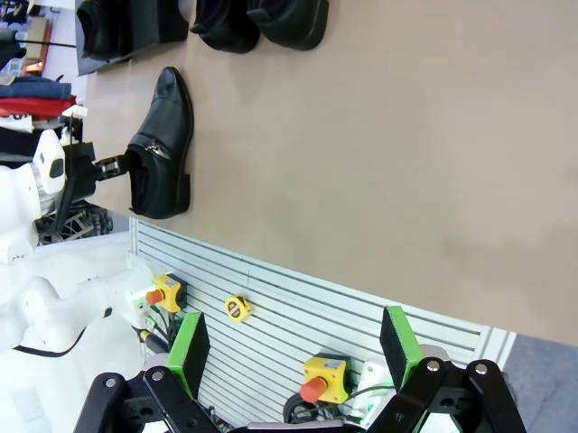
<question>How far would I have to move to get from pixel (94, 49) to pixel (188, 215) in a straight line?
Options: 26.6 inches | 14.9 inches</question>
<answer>14.9 inches</answer>
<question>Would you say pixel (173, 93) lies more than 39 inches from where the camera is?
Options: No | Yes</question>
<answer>No</answer>
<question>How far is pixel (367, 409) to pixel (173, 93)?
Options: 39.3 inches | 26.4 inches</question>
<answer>26.4 inches</answer>
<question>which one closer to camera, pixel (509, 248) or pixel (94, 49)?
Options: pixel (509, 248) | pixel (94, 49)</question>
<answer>pixel (509, 248)</answer>
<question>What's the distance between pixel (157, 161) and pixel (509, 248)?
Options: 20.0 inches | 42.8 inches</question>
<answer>20.0 inches</answer>
